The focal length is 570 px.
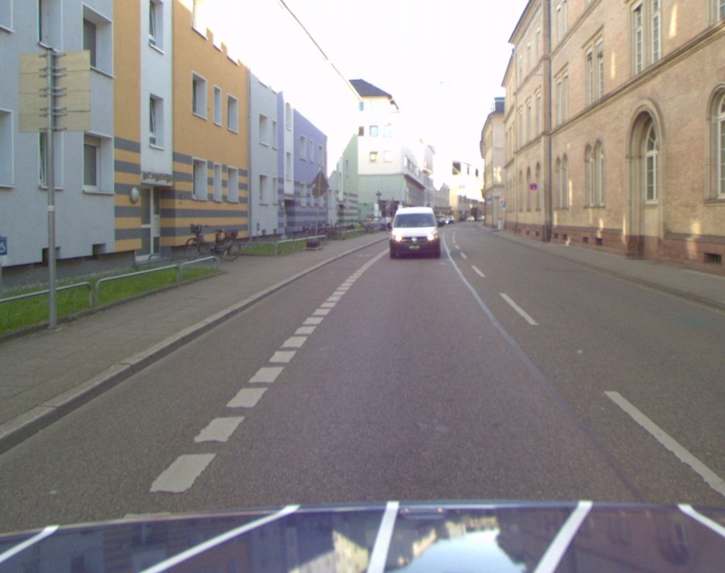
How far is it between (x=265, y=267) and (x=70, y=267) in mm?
5366

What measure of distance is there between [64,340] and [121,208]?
7.29 meters

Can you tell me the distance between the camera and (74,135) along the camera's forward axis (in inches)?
279

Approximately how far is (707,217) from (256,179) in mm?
17597

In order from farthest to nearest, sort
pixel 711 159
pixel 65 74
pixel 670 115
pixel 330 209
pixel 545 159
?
1. pixel 330 209
2. pixel 545 159
3. pixel 670 115
4. pixel 711 159
5. pixel 65 74

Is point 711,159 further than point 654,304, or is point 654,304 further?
point 711,159

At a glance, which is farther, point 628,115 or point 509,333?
point 628,115

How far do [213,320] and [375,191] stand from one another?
190 ft

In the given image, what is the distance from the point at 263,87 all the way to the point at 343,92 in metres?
19.7

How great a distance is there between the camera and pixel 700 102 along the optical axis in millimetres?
13510

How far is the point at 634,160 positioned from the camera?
60.2ft

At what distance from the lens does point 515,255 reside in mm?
22013

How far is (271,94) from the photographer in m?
26.4

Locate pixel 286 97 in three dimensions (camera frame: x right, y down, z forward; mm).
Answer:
(-3895, -9896, 28850)

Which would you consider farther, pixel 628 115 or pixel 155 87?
pixel 628 115

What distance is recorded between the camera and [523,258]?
20.3m

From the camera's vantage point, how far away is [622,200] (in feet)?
63.7

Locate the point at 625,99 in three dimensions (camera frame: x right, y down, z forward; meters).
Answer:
(9.16, -6.46, 18.58)

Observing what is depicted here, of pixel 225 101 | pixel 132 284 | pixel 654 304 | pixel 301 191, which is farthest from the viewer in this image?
pixel 301 191

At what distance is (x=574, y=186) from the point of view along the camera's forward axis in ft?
84.4

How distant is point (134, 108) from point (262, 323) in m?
8.47

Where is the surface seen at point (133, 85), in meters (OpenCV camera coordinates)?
(-5.79, -5.11, 14.27)

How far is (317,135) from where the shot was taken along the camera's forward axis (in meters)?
35.3
